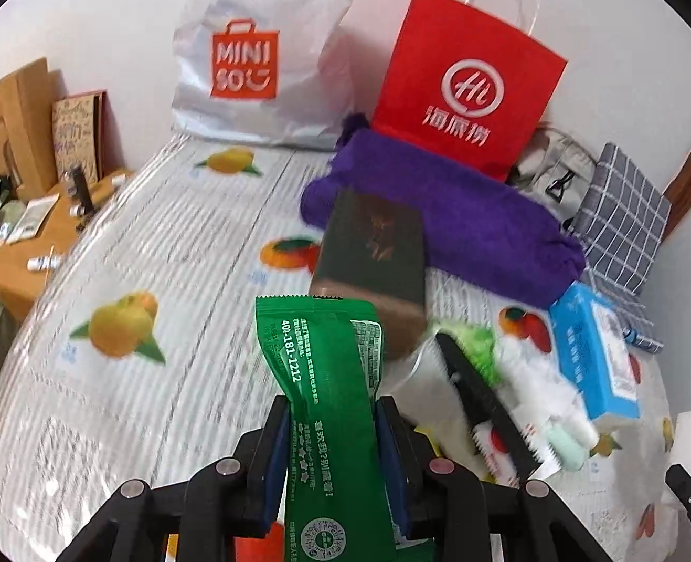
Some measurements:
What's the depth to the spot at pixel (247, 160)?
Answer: Roughly 369 mm.
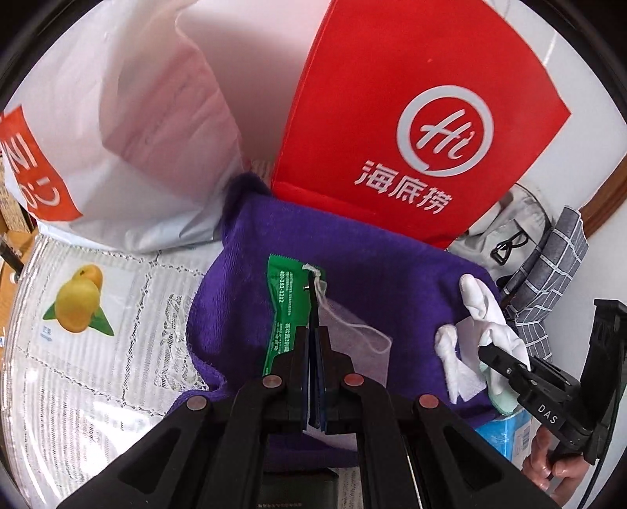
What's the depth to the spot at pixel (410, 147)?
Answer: Roughly 153 mm.
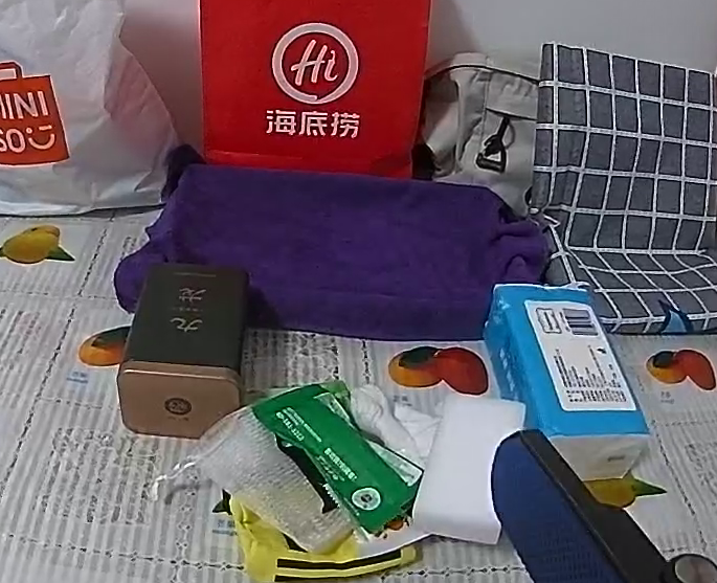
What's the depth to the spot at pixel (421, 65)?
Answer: Roughly 619 mm.
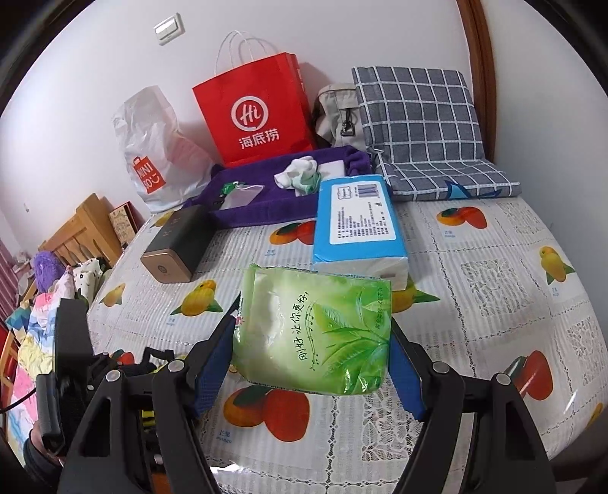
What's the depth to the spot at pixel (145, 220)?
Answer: Roughly 804 mm.
